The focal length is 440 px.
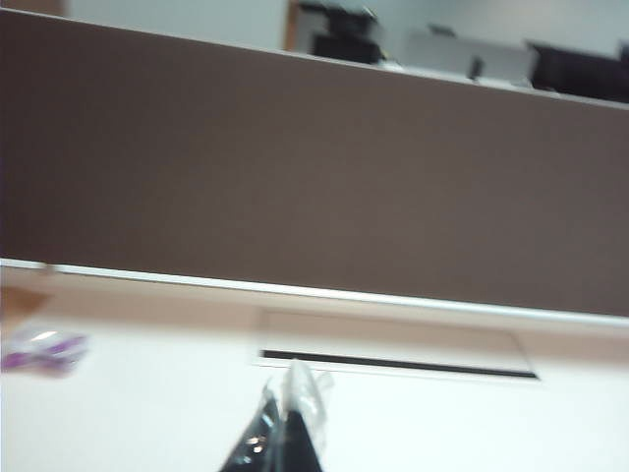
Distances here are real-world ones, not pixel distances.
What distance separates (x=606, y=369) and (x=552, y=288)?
129mm

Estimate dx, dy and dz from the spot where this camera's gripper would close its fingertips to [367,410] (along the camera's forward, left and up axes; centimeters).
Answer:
(41.0, -5.9, -15.8)

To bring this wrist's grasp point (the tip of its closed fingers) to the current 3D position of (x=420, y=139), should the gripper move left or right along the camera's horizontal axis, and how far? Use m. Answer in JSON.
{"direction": "right", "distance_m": 0.128}

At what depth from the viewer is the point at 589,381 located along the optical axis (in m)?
0.602

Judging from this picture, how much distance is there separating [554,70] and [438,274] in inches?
82.65

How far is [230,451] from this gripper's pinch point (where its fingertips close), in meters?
0.389

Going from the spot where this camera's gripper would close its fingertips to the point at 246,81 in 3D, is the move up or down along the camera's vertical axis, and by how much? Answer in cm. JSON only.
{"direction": "up", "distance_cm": 21.4}

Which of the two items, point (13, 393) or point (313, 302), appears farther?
point (313, 302)

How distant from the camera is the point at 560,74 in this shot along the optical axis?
2.249m

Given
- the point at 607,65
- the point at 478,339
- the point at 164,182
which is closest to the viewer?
the point at 164,182

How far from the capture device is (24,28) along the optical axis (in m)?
0.471

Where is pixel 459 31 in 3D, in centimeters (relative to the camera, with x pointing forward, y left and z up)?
(278.9, -84.9, 127.6)

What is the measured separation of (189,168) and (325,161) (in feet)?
0.551

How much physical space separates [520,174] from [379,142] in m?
0.187

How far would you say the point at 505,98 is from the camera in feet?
1.724

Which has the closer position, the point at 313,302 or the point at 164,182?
the point at 164,182

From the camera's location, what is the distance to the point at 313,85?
0.509 metres

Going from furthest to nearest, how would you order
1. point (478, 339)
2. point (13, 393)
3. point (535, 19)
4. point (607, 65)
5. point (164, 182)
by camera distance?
point (535, 19)
point (607, 65)
point (478, 339)
point (164, 182)
point (13, 393)

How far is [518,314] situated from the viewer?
0.723m

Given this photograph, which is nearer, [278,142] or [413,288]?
[278,142]

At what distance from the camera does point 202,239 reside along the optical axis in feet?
1.969

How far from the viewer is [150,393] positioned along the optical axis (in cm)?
48.3

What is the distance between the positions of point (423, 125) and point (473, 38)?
8.649 feet

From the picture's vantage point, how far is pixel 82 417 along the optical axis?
1.465 feet

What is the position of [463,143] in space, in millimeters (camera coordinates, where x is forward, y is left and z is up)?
(548, -172, 115)

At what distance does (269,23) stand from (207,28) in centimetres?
32.8

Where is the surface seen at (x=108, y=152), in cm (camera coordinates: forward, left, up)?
(53.5, 25.6, 10.1)
